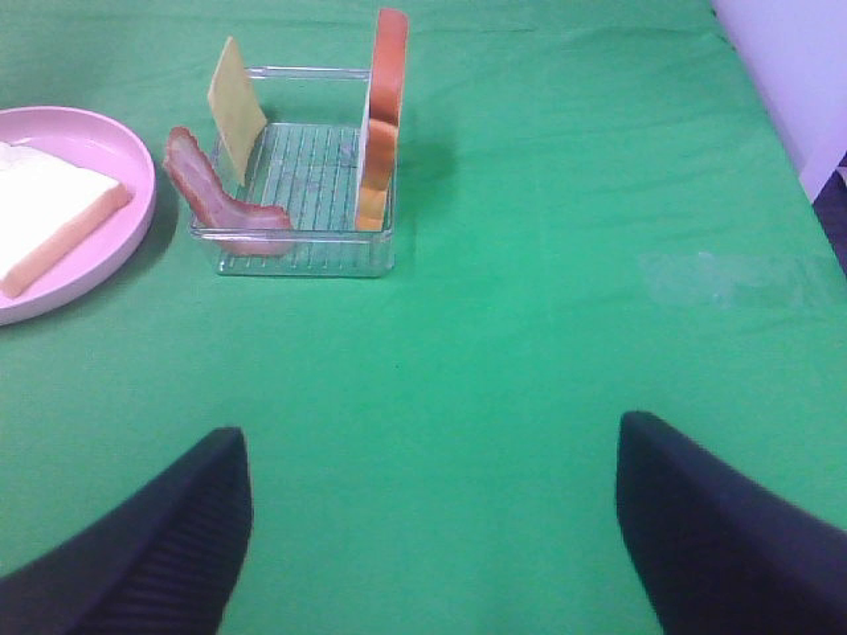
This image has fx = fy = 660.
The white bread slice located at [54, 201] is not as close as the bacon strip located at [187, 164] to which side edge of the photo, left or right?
right

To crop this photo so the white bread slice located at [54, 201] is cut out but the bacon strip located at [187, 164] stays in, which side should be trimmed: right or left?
left

